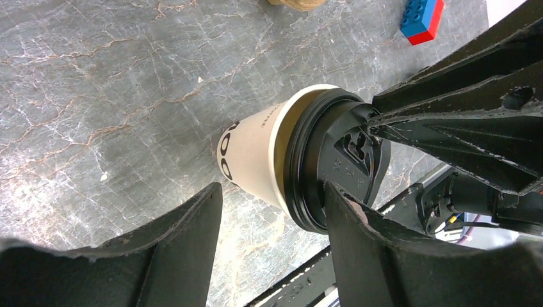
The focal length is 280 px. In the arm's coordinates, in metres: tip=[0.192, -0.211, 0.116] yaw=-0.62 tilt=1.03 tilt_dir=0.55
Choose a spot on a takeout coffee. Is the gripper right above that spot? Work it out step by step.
Takeout coffee: at (256, 164)
Where the gripper would land: (271, 188)
Offset right in the image ≈ -0.001 m
Offset up in the image ≈ 0.013 m
Image right, in the arm's axes = (cos(yaw), sin(yaw)) = (cos(-0.62), sin(-0.62)) = (0.814, -0.581)
Image up, in the arm's axes = (-sin(yaw), cos(yaw)) = (0.581, 0.814)
Move = offset right × image right + offset up × image up = -0.001 × (0.814, -0.581) + 0.013 × (0.581, 0.814) = (0.007, 0.011) m
Target = tip + move = (0.192, -0.211) + (0.007, 0.011) = (0.199, -0.200) m
Length of the move = √(0.007² + 0.011²) = 0.013 m
Lined up (within 0.02 m)? 0.013 < 0.02, so yes
